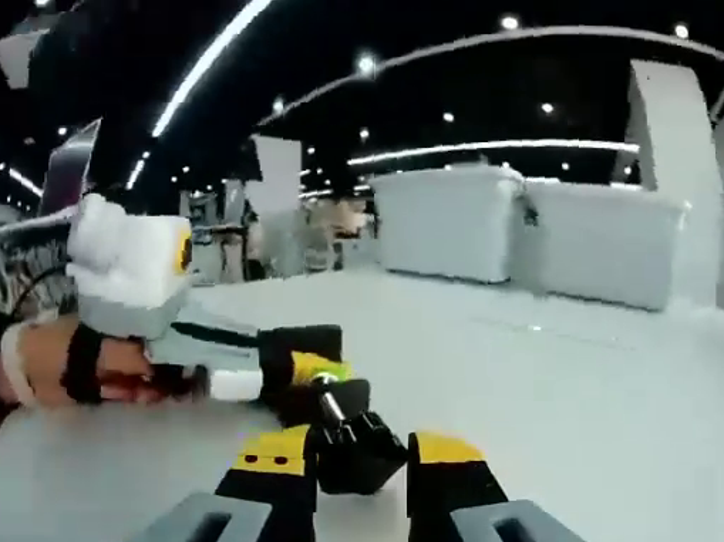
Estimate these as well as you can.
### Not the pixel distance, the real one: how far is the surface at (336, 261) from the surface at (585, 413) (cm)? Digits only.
300.1

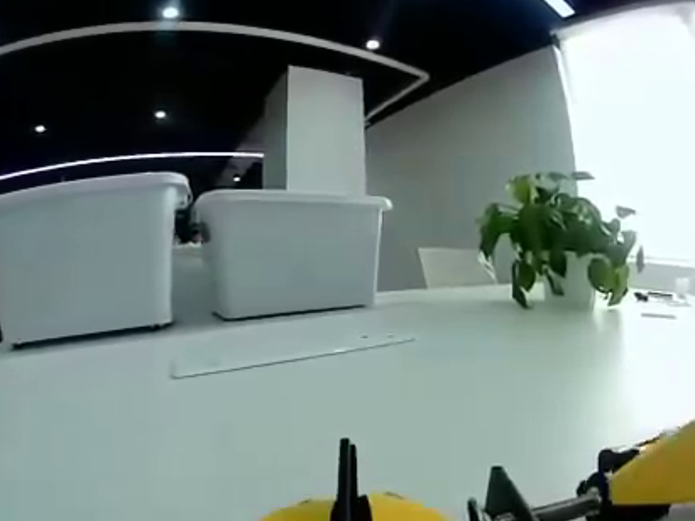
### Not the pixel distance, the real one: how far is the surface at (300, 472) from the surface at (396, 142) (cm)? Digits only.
440.5

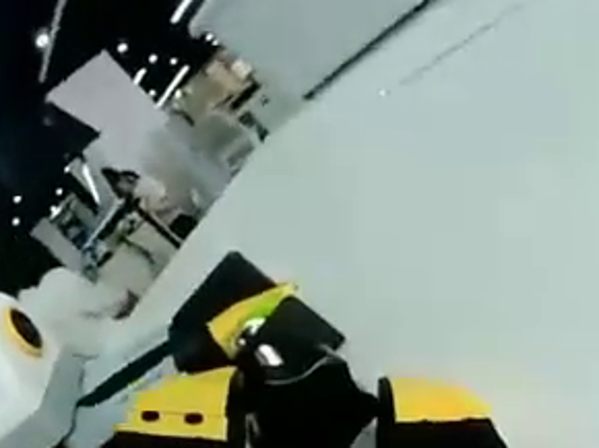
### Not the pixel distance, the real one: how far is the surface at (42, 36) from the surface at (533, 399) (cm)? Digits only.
437.7

